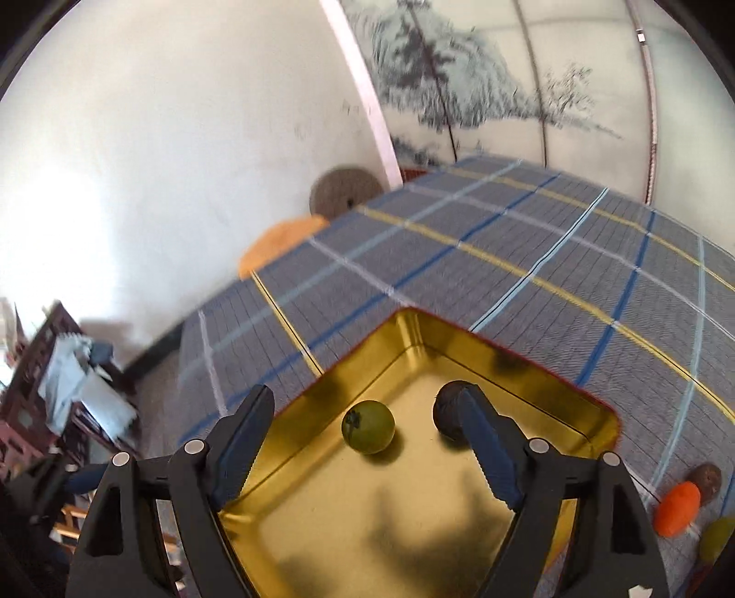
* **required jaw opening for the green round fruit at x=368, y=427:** 3.5 cm
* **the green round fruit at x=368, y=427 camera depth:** 16.2 cm
